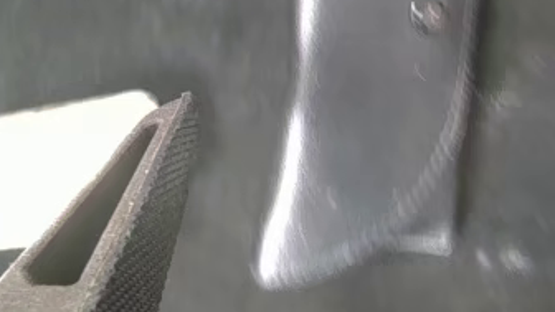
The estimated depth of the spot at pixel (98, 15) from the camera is 0.214 m.
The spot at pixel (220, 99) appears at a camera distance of 0.206 m.
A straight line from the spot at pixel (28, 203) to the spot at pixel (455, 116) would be 0.152 m long.
